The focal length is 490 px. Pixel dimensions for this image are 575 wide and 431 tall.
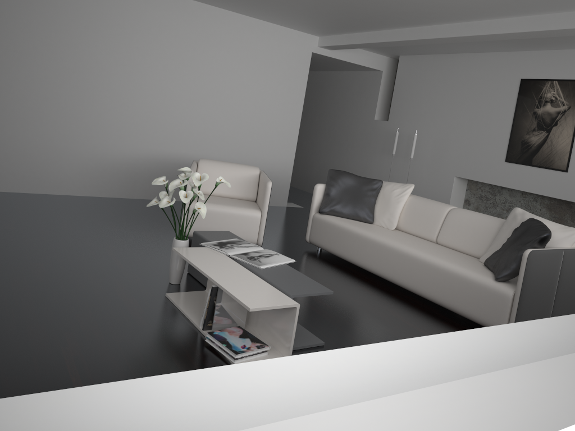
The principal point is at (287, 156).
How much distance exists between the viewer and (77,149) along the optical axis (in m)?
5.58

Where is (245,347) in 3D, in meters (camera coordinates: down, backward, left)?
(0.97, -2.50, 0.21)

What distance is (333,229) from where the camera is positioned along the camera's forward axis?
4629mm

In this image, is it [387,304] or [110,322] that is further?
[387,304]

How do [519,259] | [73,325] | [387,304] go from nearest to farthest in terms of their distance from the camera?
[73,325] → [519,259] → [387,304]

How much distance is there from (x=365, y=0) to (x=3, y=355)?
407 centimetres

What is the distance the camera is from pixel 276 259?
3188 millimetres

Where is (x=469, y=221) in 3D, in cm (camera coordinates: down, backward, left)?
(56, -420, -154)

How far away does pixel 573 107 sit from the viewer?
17.5 feet

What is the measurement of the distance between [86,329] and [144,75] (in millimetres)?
3867

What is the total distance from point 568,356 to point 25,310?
2672mm

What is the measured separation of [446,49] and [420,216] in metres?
2.91

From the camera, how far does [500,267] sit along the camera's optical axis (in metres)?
3.40

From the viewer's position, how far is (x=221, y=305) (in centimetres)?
268

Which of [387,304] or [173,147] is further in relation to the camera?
[173,147]

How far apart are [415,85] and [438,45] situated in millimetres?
1003

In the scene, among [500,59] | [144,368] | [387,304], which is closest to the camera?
[144,368]

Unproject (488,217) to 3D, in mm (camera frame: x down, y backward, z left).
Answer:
(513, -4139, -1680)

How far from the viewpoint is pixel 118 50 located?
566 centimetres

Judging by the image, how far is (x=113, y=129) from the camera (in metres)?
5.75

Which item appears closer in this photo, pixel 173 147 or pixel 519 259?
pixel 519 259

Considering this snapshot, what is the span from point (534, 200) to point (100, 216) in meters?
4.87

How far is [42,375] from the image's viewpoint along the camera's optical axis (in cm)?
206
